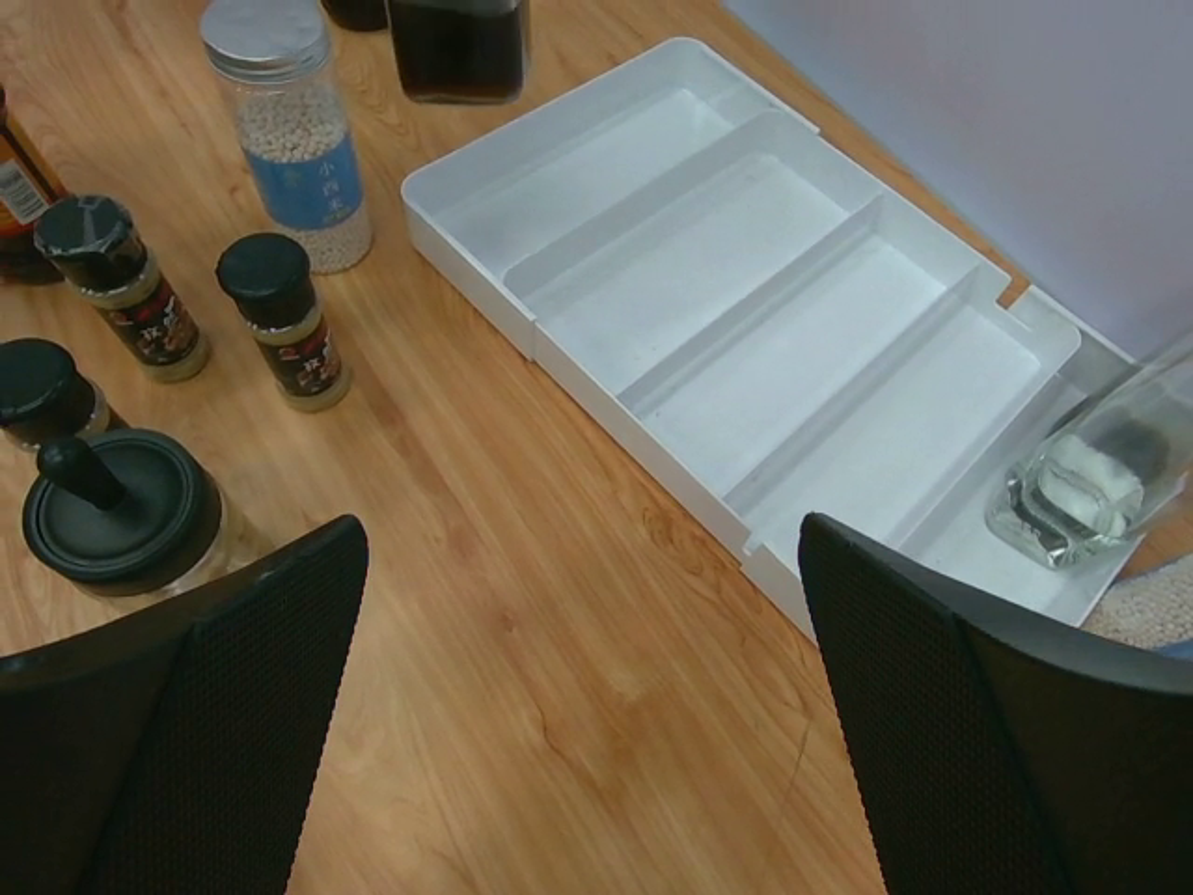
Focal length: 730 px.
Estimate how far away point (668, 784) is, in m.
0.341
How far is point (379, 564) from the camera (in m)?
0.378
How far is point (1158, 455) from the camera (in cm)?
32.7
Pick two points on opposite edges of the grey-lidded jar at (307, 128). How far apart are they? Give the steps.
Real size: about 5.6 cm
Edge pixels: (241, 144), (346, 119)
Size in the image = sqrt((346 - 241)^2 + (144 - 119)^2) = 108 px
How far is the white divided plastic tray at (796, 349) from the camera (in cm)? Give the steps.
Real size: about 44.9 cm
Edge pixels: (562, 97), (1084, 614)
Size in the image = sqrt((1084 - 562)^2 + (614 - 97)^2) = 735 px
Depth = focal length * real size / size in the image = 730 * 44.9 / 735 = 44.6 cm
